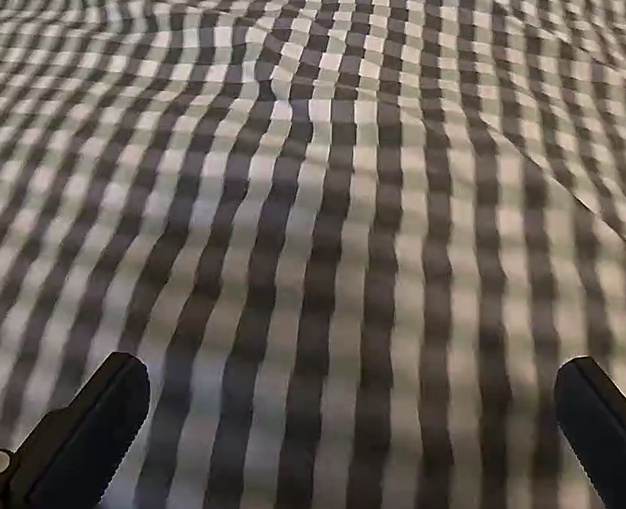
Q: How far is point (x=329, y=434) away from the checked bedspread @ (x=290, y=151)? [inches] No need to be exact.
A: 4 in
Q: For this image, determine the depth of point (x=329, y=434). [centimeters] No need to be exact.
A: 13 cm
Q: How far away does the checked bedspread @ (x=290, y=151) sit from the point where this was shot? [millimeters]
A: 183 mm
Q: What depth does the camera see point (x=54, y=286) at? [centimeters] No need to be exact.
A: 15 cm
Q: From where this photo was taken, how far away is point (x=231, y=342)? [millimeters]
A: 143 mm
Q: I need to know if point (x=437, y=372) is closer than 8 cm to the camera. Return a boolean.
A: False
